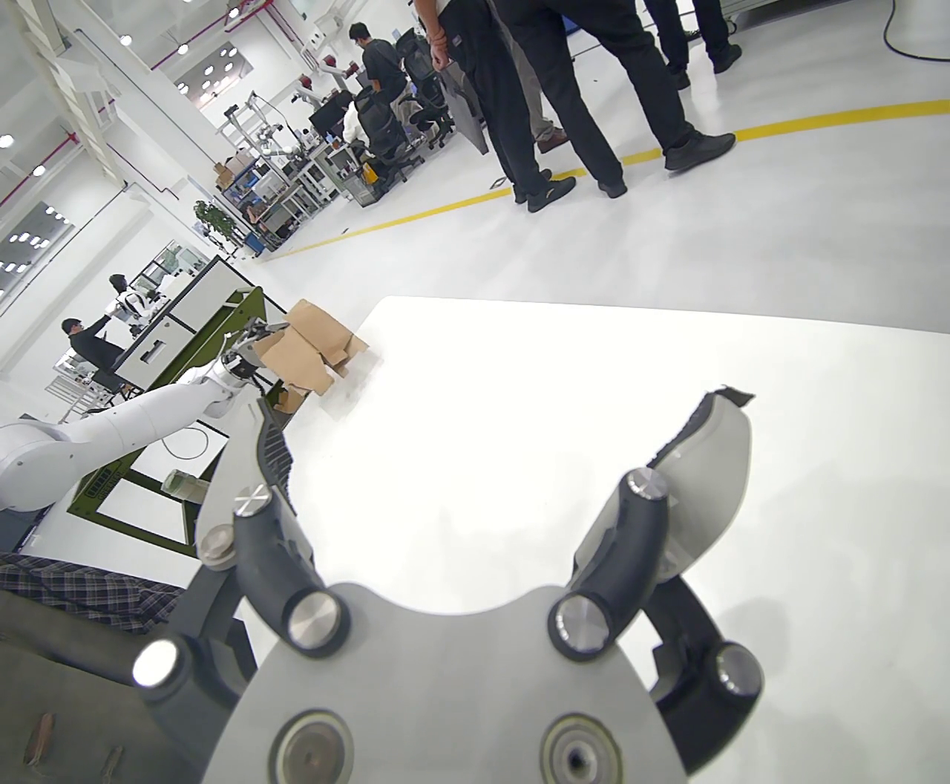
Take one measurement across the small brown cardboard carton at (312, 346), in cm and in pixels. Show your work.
Physical span ≈ 14.6 cm
Edge pixels: (281, 377), (339, 322)
Span in the image = √((339 - 281)² + (377 - 322)²) = 80 px
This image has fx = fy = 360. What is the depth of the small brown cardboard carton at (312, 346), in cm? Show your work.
Depth = focal length × physical span / span in the image = 360 × 14.6 / 80 = 65.7 cm
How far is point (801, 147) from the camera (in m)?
1.180
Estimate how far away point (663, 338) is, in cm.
36.0
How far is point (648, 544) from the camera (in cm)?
6.6
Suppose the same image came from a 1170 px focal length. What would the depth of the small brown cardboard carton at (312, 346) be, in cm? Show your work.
Depth = focal length × physical span / span in the image = 1170 × 14.6 / 80 = 213.5 cm
